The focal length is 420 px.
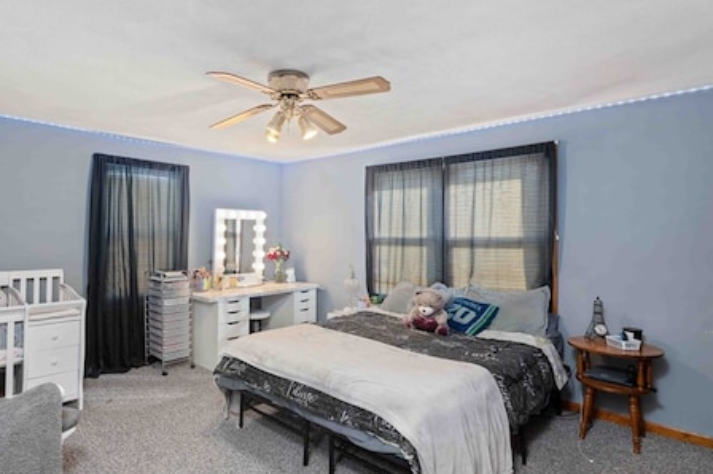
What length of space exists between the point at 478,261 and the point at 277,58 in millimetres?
2607

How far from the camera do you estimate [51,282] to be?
3.62 metres

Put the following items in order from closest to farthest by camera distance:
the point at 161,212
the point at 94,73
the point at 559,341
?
the point at 94,73
the point at 559,341
the point at 161,212

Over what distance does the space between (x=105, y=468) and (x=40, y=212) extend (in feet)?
8.37

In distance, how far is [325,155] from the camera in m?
5.32

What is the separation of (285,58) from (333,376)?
1.81 m

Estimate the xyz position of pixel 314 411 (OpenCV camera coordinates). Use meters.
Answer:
(-0.26, 1.01, 2.36)

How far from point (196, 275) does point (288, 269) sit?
129 centimetres

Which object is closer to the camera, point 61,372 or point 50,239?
point 61,372

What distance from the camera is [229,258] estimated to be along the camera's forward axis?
5089 millimetres

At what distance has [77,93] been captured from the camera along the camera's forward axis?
2.82 meters

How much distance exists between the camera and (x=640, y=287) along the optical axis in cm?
334

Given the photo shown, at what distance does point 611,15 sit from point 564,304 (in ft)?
7.56

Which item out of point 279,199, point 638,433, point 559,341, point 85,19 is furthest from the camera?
point 279,199

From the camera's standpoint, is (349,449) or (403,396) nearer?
(403,396)

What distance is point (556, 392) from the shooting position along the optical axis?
3.37 meters

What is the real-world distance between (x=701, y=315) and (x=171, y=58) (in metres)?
3.82

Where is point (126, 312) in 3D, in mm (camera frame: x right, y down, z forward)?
(-2420, 794, 4073)

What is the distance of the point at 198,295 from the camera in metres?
4.22

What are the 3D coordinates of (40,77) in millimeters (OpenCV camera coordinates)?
(-2072, -1045, 2527)

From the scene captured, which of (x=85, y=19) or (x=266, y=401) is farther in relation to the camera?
(x=266, y=401)

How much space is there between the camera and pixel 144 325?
4208 millimetres

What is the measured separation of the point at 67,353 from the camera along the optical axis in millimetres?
3092
